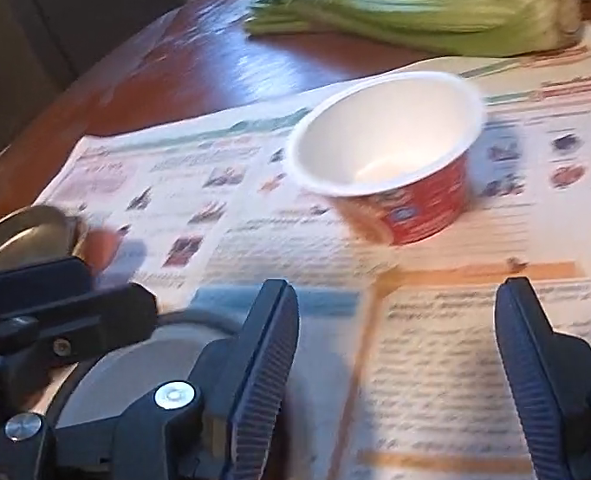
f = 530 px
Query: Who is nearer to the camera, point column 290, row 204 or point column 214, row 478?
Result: point column 214, row 478
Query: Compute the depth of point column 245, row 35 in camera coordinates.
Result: approx. 0.621 m
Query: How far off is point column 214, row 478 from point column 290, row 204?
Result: approx. 0.273 m
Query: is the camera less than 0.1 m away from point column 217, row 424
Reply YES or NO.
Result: YES
